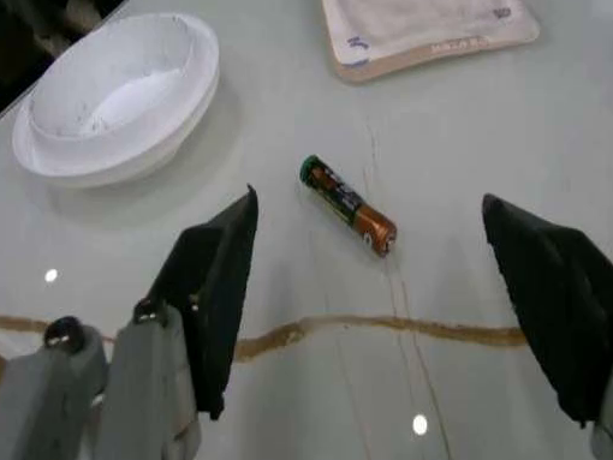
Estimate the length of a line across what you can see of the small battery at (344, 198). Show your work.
Physical span ≈ 4.4 cm
Edges: (304, 160), (392, 245)
Span in pixels = √((392 - 304)² + (245 - 160)²) = 122 px
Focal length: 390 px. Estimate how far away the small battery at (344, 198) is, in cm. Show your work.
Distance from the camera = focal length · physical span / span in pixels = 390 · 4.4 / 122 = 14.1 cm
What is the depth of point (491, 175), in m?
0.148
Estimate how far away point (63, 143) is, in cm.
15.4
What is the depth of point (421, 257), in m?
0.133
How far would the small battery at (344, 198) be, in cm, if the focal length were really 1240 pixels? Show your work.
Distance from the camera = focal length · physical span / span in pixels = 1240 · 4.4 / 122 = 44.7 cm
